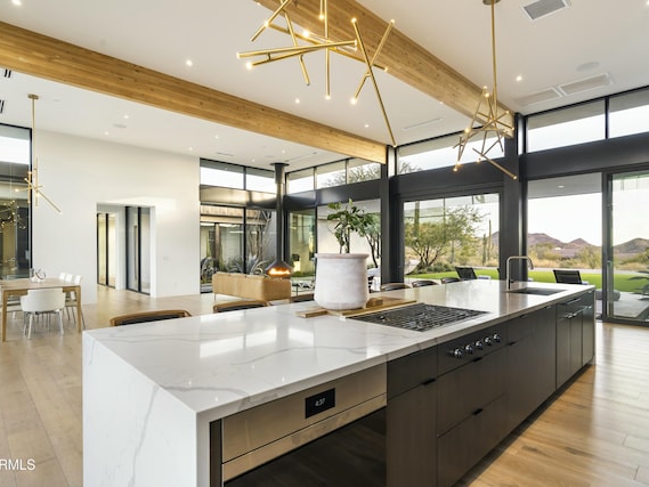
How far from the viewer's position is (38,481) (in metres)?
1.91

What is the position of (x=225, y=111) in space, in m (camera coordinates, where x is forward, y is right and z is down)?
(5.67, -1.57, -2.08)

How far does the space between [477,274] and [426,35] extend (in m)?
4.94

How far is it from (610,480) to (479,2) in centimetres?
402

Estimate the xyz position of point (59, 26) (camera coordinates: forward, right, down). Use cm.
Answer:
(384, -285, -233)

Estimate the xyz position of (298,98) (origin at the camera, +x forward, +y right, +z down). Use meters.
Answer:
(5.86, -0.43, -2.35)

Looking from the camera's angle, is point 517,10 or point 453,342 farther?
point 517,10

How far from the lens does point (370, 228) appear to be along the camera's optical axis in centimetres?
948

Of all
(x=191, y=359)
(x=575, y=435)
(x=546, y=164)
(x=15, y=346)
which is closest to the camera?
(x=191, y=359)

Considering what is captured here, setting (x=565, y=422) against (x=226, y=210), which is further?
(x=226, y=210)

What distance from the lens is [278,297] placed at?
7.34 m

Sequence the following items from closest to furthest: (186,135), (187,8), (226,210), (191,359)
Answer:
(191,359) → (187,8) → (186,135) → (226,210)

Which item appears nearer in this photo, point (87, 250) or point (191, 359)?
point (191, 359)

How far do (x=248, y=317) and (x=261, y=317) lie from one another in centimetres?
8

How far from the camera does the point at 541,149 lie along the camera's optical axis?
260 inches

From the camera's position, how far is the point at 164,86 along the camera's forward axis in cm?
499

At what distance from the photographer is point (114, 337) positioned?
1532 mm

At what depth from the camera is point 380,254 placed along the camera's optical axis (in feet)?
29.8

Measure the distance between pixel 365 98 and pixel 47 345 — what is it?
5692 millimetres

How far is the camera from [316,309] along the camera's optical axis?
6.98 feet

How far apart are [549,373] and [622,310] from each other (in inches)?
173

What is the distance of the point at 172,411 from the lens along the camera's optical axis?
90 centimetres

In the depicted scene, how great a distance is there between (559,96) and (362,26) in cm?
399
